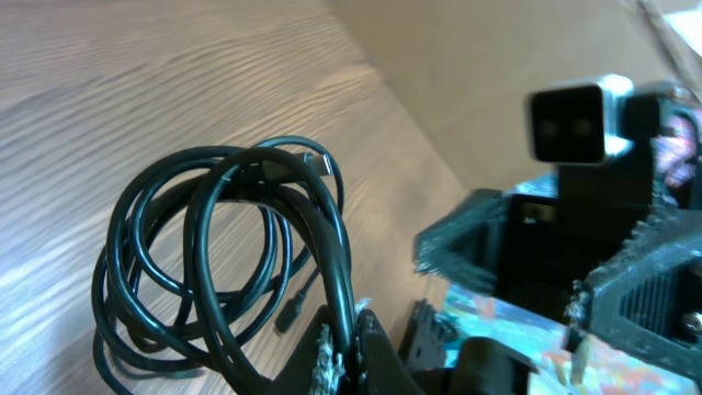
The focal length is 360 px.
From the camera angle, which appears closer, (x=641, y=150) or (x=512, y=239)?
(x=641, y=150)

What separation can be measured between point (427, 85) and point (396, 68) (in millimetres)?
77

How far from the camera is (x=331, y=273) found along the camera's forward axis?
9.1cm

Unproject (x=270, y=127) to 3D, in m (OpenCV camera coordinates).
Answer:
(-0.115, -0.099, 0.504)

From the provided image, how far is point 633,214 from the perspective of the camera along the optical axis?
0.167 m

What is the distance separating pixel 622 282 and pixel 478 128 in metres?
0.717

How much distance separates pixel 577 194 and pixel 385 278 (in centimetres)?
38.1

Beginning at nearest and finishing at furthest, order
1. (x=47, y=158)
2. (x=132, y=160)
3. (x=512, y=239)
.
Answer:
(x=512, y=239) → (x=47, y=158) → (x=132, y=160)

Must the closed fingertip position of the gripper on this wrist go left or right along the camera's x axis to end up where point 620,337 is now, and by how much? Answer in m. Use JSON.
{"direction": "right", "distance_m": 0.094}

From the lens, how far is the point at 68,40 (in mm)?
358

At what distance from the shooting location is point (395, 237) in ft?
1.962

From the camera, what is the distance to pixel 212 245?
374 mm

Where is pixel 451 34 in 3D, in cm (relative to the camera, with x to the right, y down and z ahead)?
(19.9, -32.7, 71.1)

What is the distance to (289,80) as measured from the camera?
577 mm

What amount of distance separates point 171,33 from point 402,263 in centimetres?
46.4

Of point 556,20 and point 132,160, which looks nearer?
point 132,160

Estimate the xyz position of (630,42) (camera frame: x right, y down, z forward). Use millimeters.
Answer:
(479, -268, 607)

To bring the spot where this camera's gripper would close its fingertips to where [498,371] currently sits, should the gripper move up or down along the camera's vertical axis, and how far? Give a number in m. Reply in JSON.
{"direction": "down", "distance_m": 0.141}

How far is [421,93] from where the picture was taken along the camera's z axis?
2.619 feet

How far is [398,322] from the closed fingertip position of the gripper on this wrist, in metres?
0.455

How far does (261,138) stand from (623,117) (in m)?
0.405

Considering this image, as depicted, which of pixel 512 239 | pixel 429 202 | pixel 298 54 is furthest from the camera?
pixel 429 202

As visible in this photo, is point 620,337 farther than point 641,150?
No

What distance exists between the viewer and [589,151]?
17.7 centimetres

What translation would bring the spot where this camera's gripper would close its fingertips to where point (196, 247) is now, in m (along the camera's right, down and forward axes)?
(-0.047, -0.018, 0.015)

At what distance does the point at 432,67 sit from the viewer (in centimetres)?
75.9

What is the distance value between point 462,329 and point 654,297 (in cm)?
47.8
